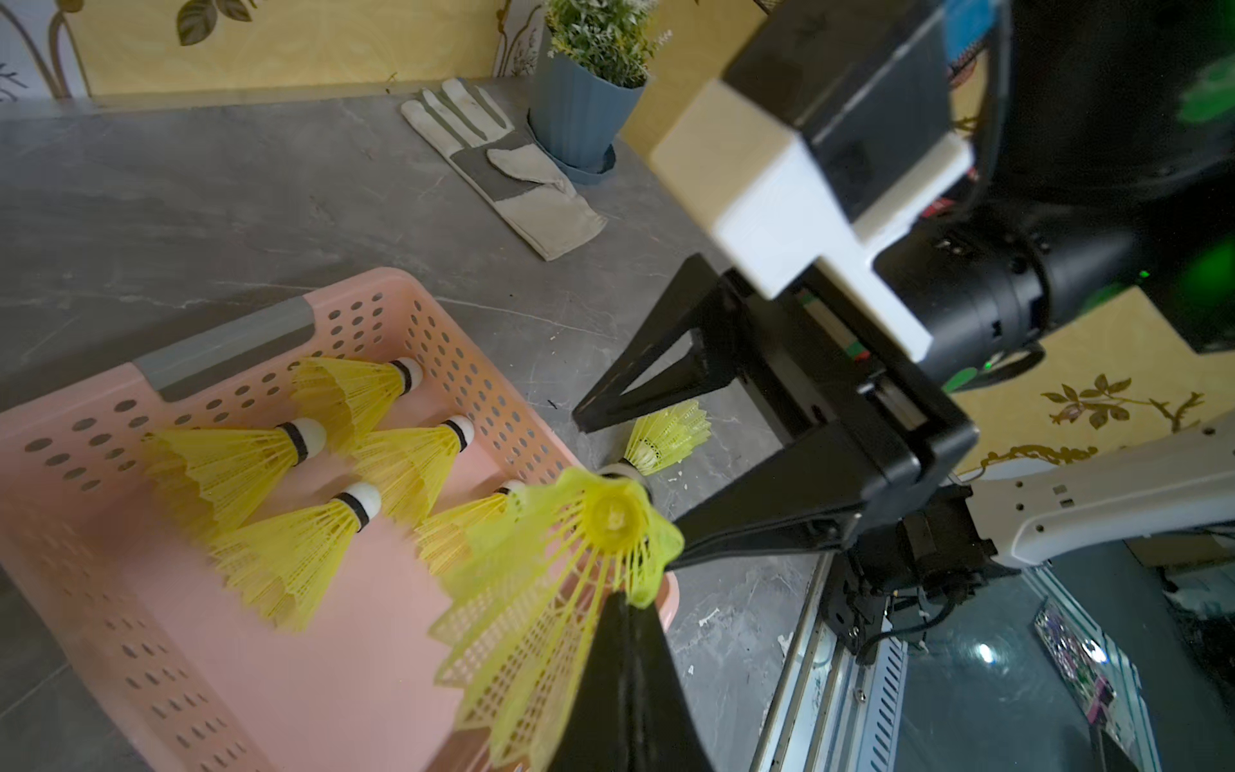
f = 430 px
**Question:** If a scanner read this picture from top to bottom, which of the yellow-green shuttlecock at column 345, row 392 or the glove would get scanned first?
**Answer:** the glove

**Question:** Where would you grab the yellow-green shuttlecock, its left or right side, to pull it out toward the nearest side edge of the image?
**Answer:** left

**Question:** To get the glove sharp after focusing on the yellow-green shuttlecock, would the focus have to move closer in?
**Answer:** no

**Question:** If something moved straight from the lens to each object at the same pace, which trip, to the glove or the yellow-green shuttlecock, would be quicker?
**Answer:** the yellow-green shuttlecock

